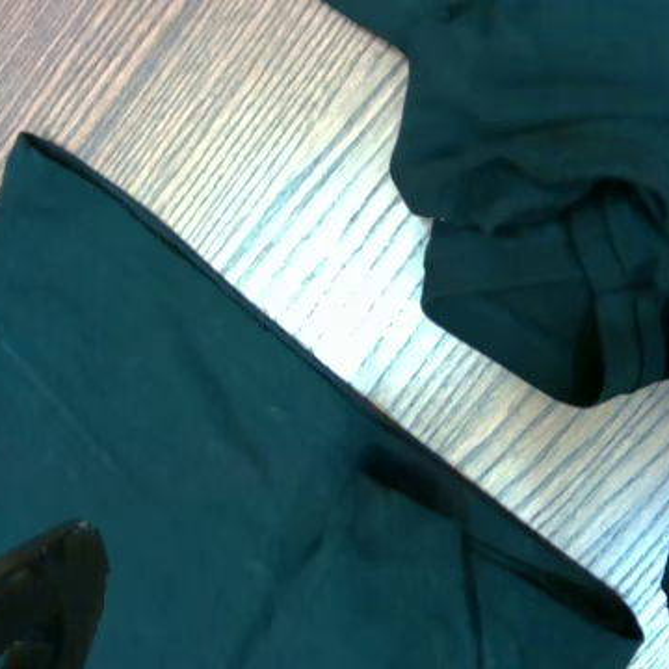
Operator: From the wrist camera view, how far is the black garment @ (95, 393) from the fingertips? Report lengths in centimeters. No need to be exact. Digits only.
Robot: 21
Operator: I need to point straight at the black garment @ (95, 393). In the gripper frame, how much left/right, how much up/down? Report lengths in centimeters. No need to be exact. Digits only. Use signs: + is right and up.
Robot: (-13, -6)
